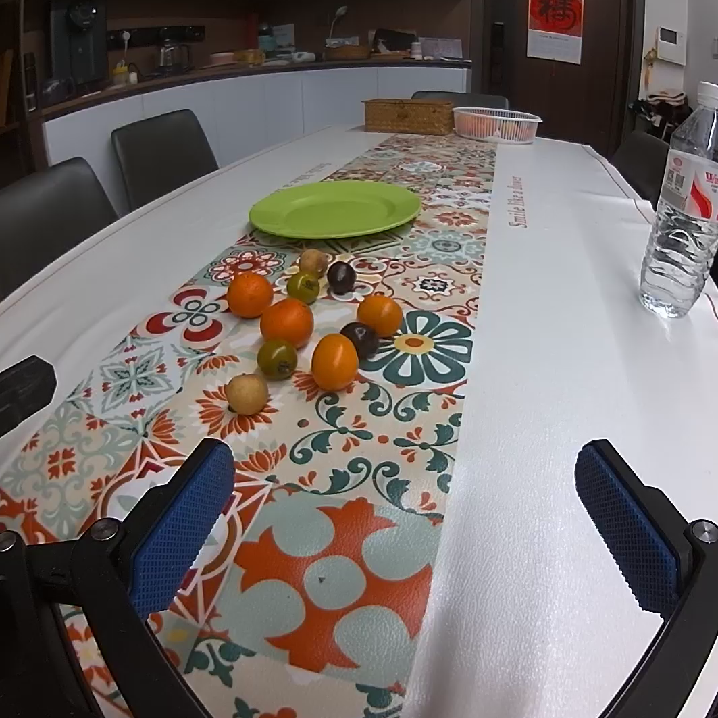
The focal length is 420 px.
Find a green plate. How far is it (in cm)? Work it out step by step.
Location: (322, 210)
Edges: (249, 214), (421, 204)
Size in pixels = √((421 - 249)² + (214 - 204)²) = 172 px
Actual size ≈ 22.0 cm
Depth = focal length × actual size / size in pixels = 420 × 22.0 / 172 = 53.7 cm
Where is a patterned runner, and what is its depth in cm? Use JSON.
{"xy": [292, 625], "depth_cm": 14.0}
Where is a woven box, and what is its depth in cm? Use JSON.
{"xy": [386, 115], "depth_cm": 112.9}
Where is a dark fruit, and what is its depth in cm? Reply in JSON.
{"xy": [363, 338], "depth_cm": 28.3}
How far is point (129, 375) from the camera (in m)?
0.269
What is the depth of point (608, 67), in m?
1.957
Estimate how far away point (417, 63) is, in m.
1.852
